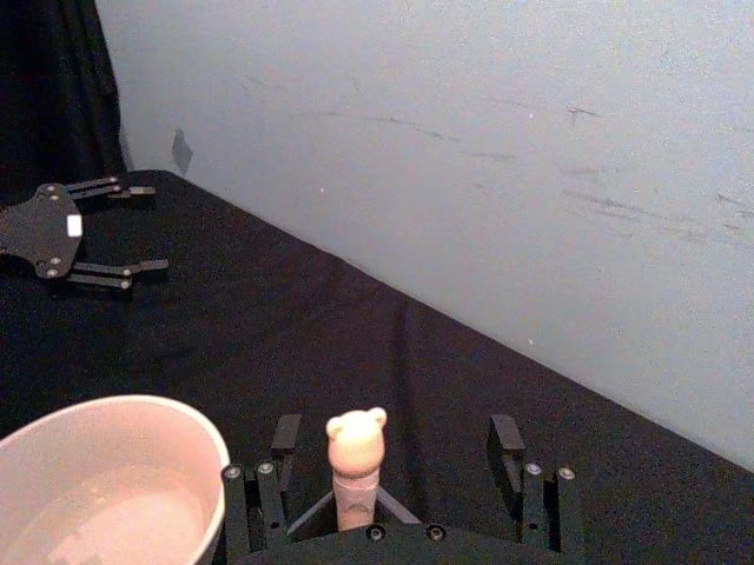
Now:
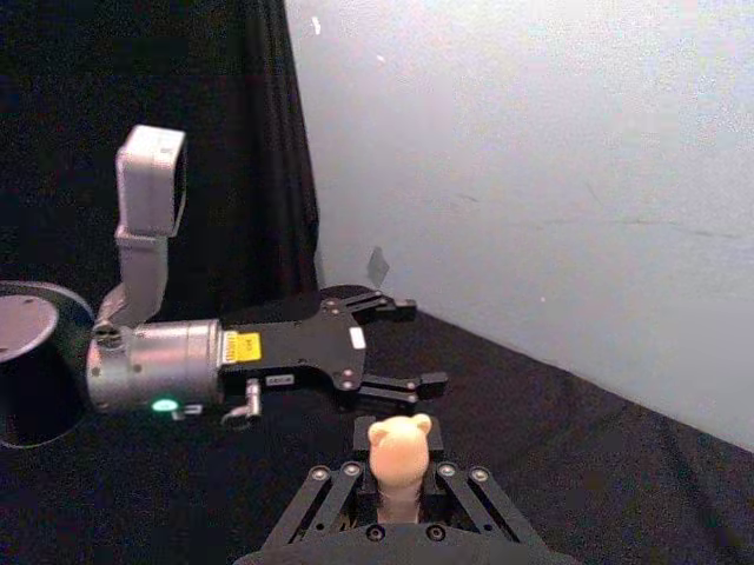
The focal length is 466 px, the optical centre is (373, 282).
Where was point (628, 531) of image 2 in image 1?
[337, 387]
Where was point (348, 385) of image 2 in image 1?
[52, 273]
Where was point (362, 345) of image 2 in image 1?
[78, 233]
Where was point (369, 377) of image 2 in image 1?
[80, 264]
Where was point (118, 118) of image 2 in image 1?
out of view
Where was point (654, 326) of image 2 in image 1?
[401, 218]
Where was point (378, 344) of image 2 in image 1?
[169, 232]
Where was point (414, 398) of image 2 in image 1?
[127, 284]
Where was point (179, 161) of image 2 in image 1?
out of view
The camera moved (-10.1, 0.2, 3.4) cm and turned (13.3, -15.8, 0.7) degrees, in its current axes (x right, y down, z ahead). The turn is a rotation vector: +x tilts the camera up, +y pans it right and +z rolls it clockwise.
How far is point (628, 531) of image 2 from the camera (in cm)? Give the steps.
Same point in image 1: (337, 387)
Lens distortion: small
Corrected for the turn = (337, 387) rotated by (-13.3, 15.8, -0.7) degrees = (472, 513)
Parallax in x = 472 - 628 = -156 px
Pixels from centre = 472 - 373 = 99 px
Depth = (focal length * move right - pixels from centre * move ahead) / parallax = (466 * (-10.1) - 99 * 3.4) / (-156) = (-4706.6 - 336.6) / (-156) = -5043.2 / (-156) = 32.3 cm
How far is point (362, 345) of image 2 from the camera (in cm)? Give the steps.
Same point in image 1: (78, 233)
Lens distortion: small
Corrected for the turn = (78, 233) rotated by (-13.3, 15.8, -0.7) degrees = (234, 344)
Parallax in x = 234 - 362 = -128 px
Pixels from centre = 234 - 373 = -139 px
Depth = (focal length * move right - pixels from centre * move ahead) / parallax = (466 * (-10.1) - (-139) * 3.4) / (-128) = (-4706.6 - (-472.6)) / (-128) = -4234 / (-128) = 33.1 cm
